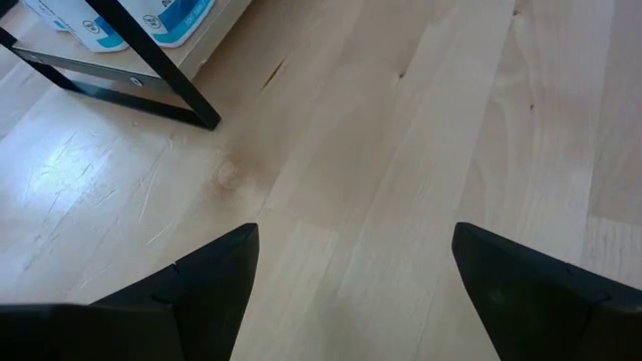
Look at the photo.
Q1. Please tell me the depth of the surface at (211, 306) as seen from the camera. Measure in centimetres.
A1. 7.4

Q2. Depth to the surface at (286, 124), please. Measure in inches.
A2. 7.9

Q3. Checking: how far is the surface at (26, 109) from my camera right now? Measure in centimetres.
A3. 30.2

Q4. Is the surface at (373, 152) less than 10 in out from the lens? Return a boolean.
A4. true

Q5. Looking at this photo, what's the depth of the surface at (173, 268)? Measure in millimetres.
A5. 73

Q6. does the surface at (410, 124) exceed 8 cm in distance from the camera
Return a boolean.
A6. true

